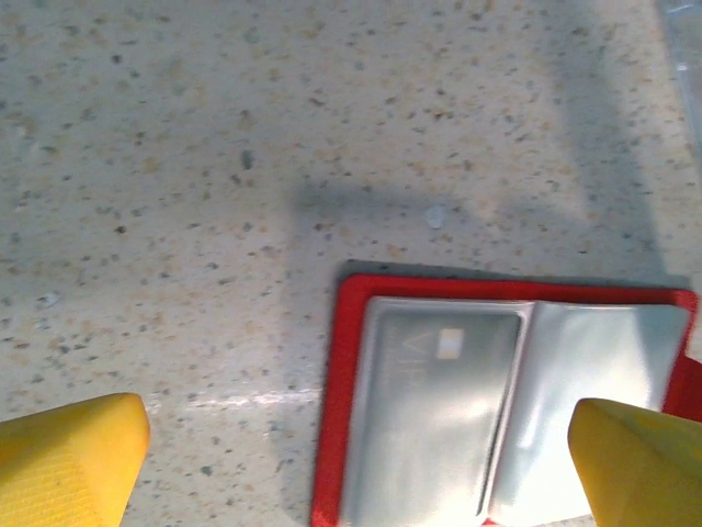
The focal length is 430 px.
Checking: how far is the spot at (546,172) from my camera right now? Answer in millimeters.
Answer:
I'd say 151 mm.
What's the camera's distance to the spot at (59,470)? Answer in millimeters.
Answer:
It's roughly 67 mm from the lens.
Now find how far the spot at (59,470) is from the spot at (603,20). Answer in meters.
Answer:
It's about 0.190 m.
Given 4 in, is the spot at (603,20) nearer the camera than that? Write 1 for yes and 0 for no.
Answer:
0
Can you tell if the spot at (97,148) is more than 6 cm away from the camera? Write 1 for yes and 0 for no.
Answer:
1
